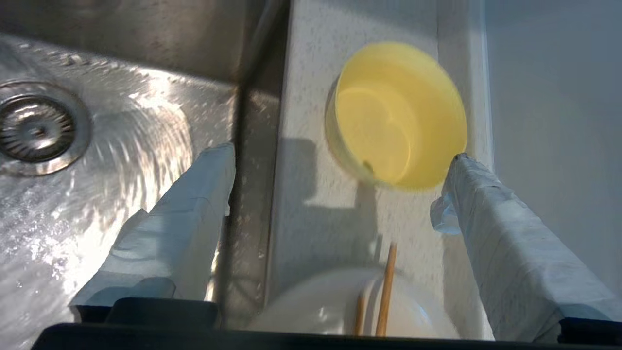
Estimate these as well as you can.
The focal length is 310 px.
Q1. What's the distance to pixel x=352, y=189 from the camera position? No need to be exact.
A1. 0.28 m

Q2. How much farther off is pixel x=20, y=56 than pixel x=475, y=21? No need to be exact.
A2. 0.10 m

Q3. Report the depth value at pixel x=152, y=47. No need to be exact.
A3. 0.41 m

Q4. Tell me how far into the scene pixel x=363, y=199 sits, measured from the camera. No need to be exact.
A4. 0.28 m

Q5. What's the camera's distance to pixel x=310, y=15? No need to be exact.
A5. 0.30 m

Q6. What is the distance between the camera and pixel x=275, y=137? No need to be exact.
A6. 0.28 m

